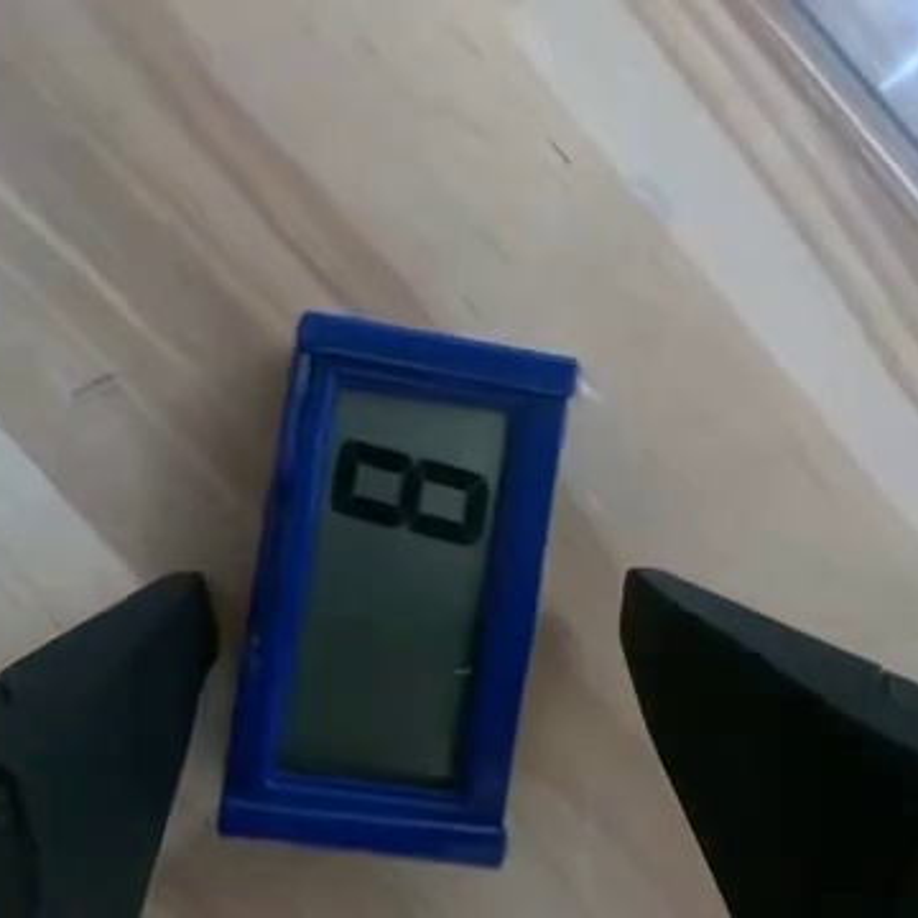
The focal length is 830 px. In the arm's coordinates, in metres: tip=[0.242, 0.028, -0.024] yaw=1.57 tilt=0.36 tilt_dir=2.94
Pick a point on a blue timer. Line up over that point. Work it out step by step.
Blue timer: at (393, 613)
Where the gripper would land: (427, 598)
Error right in the image ~ -0.006 m
Error up in the image ~ 0.001 m
Image right, in the arm's axes = (cos(yaw), sin(yaw)) = (cos(1.57), sin(1.57)) = (0.001, 1.000)
Image up, in the arm's axes = (-sin(yaw), cos(yaw)) = (-1.000, 0.001)
Move = error right * image right + error up * image up = -0.006 * (0.001, 1.000) + 0.001 * (-1.000, 0.001) = (-0.001, -0.006) m
Goal = tip + move = (0.242, 0.028) + (-0.001, -0.006) = (0.241, 0.022) m
Length of the move = sqrt((-0.001)**2 + (-0.006)**2) = 0.006 m
Lined up before moving (within 0.02 m)? 0.006 < 0.02, so yes
